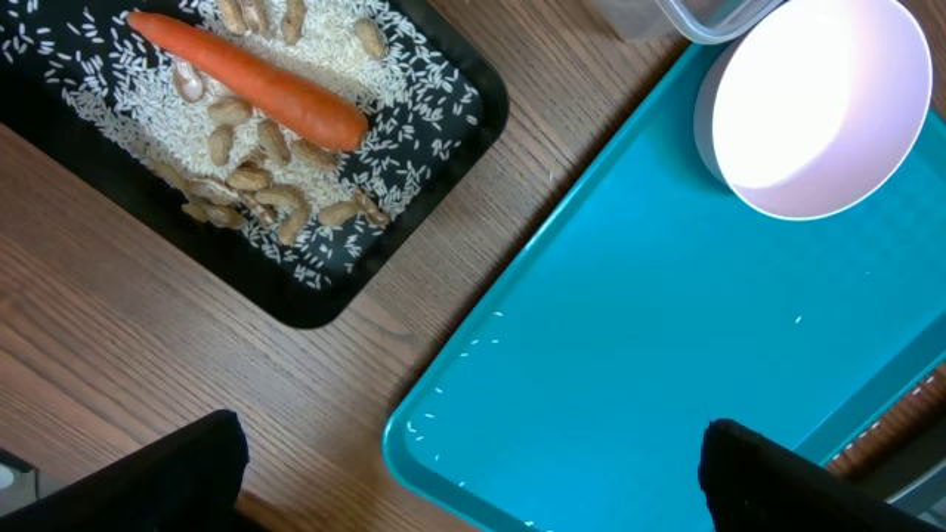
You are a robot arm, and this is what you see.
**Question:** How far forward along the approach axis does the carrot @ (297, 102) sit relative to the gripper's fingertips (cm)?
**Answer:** ~19.8 cm

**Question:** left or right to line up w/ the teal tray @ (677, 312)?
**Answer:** Right

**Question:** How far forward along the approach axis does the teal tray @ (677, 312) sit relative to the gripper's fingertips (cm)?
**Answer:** ~22.0 cm

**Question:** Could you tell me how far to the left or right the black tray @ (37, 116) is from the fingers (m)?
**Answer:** Left 0.239 m

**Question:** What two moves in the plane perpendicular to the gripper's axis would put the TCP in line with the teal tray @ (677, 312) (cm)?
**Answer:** Right 14.4 cm; down 10.5 cm

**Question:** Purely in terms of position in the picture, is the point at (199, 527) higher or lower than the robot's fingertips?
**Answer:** Lower

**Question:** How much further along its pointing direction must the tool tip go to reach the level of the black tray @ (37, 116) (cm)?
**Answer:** ~19.9 cm

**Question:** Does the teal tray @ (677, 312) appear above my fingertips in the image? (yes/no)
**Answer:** Yes

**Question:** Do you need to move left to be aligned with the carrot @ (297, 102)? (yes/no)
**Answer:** Yes

